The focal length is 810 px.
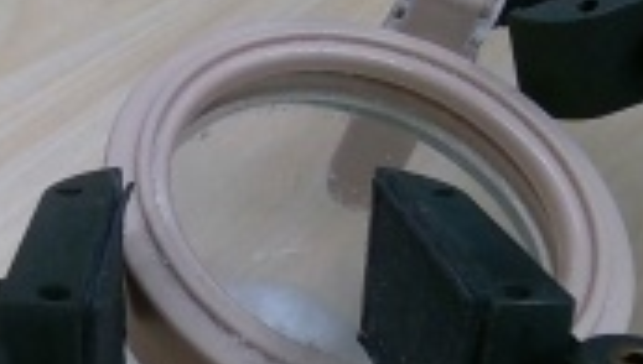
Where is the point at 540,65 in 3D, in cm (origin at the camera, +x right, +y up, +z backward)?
(3.3, 1.8, -13.2)

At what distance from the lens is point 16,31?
0.862 ft

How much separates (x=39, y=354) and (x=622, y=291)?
0.073 metres

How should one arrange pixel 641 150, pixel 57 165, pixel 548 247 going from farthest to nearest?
1. pixel 641 150
2. pixel 57 165
3. pixel 548 247

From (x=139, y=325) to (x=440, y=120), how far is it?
0.065m

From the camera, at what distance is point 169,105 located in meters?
0.114

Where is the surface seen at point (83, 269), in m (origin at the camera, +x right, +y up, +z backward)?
(-0.024, -0.009, -0.079)

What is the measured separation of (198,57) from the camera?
0.124 metres

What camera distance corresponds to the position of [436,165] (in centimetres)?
14.6

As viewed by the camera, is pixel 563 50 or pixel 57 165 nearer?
pixel 563 50

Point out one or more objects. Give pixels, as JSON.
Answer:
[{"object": "little white stuff", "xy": [280, 325]}]

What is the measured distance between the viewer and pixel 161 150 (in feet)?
0.349

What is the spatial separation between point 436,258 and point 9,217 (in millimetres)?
158

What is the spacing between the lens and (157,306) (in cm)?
9.1

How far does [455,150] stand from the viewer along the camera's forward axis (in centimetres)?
14.0

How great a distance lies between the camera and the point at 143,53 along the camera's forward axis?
0.271 m

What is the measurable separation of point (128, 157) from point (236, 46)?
0.106 feet

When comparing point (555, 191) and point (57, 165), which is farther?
point (57, 165)
